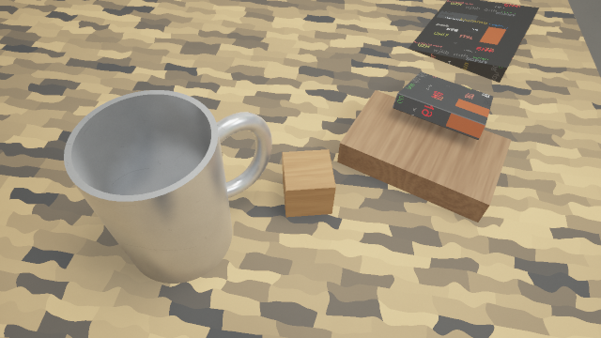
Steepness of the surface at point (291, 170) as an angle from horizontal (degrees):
0
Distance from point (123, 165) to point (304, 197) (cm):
10.8
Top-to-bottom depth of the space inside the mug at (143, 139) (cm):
8.8
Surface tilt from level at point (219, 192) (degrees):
88
